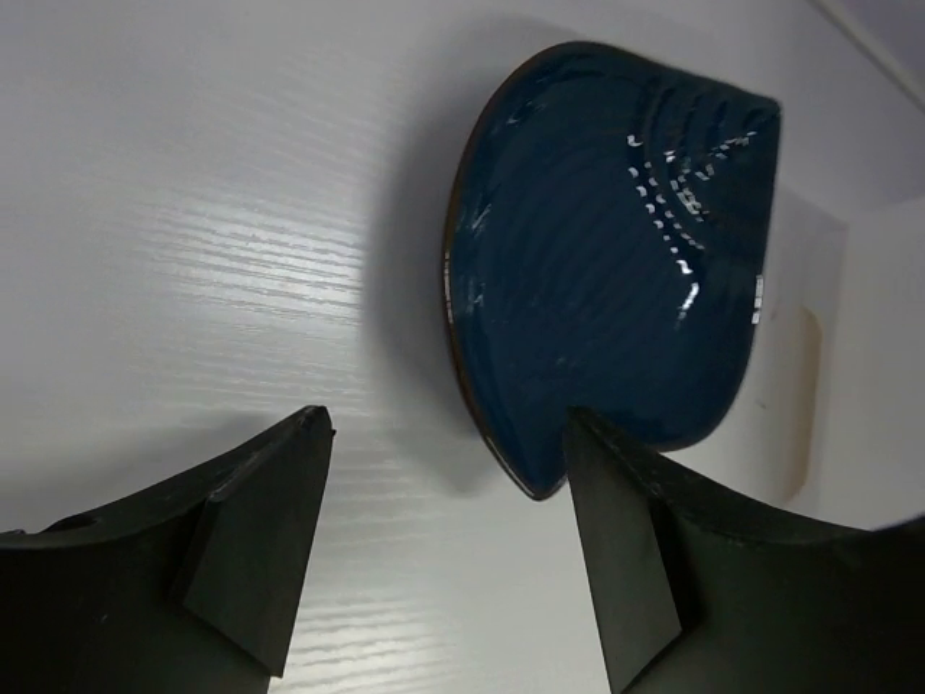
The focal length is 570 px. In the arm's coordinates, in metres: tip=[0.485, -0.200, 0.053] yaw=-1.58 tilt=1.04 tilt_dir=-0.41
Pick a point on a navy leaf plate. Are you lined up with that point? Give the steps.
Navy leaf plate: at (607, 275)
Where the gripper would land if lowered straight down: (379, 408)
Gap right in the picture ≈ 0.086 m
Gap up in the picture ≈ 0.048 m
Picture right, in the arm's axes = (cos(yaw), sin(yaw)) = (cos(-1.58), sin(-1.58)) = (-0.009, -1.000)
Picture up, in the arm's axes = (-sin(yaw), cos(yaw)) = (1.000, -0.009)
Move = gap right · picture right + gap up · picture up = 0.086 · (-0.009, -1.000) + 0.048 · (1.000, -0.009) = (0.047, -0.086) m
New position = tip + move = (0.485, -0.200) + (0.047, -0.086) = (0.532, -0.286) m
Distance to move = √(0.047² + (-0.086)²) = 0.098 m
Lined up (within 0.02 m)? 0.098 ≥ 0.02, so no
